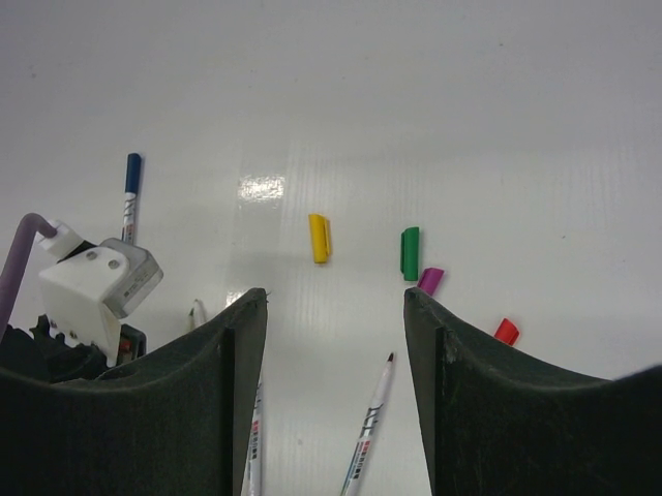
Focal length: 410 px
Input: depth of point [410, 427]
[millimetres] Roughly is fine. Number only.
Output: 304
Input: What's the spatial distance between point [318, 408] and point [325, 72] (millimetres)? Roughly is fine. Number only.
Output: 293
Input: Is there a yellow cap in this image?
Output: yes
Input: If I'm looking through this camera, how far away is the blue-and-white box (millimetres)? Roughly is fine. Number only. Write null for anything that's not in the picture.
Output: null
